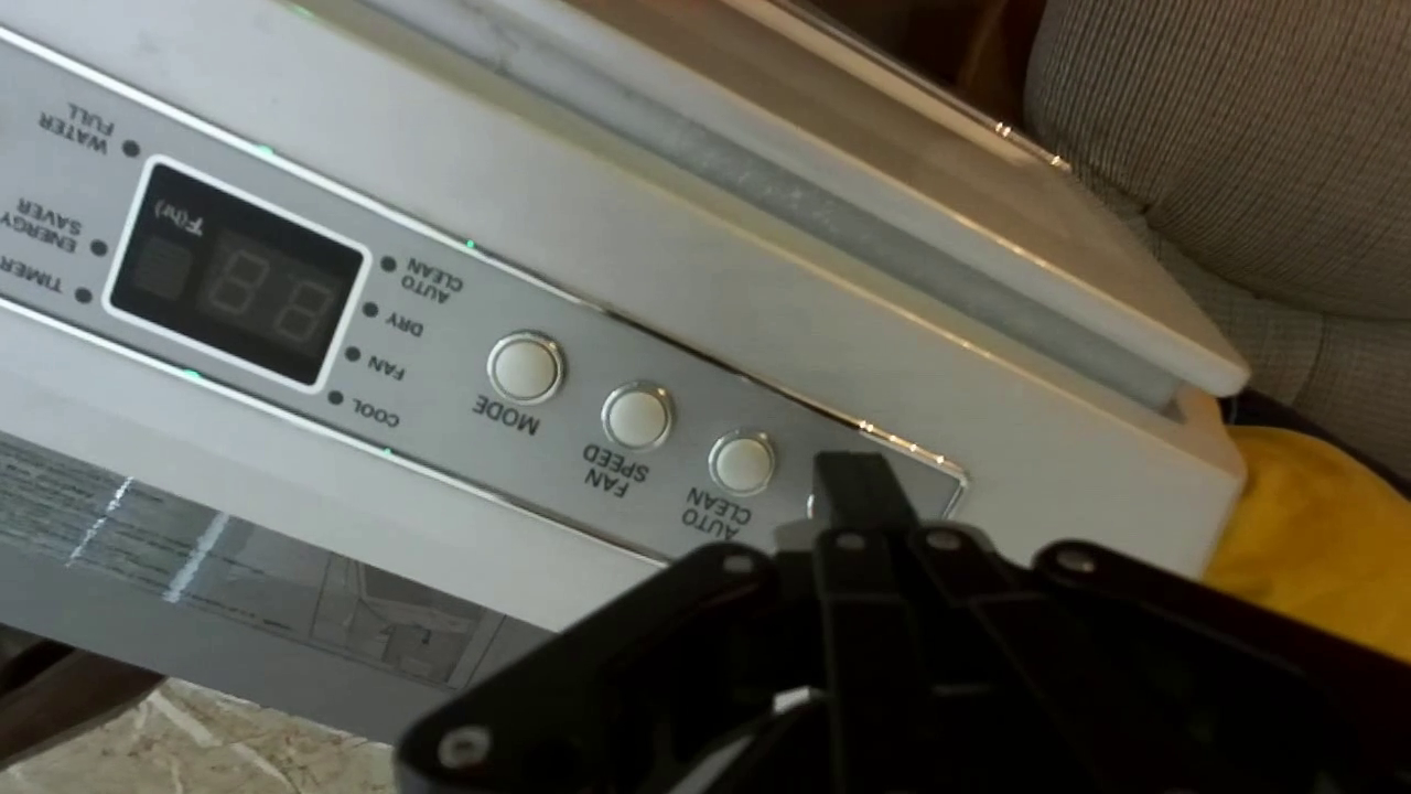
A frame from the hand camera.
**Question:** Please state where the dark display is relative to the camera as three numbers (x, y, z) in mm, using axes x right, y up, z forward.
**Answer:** (-93, 25, 159)

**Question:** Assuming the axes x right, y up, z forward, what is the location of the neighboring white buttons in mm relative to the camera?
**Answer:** (-16, -3, 173)

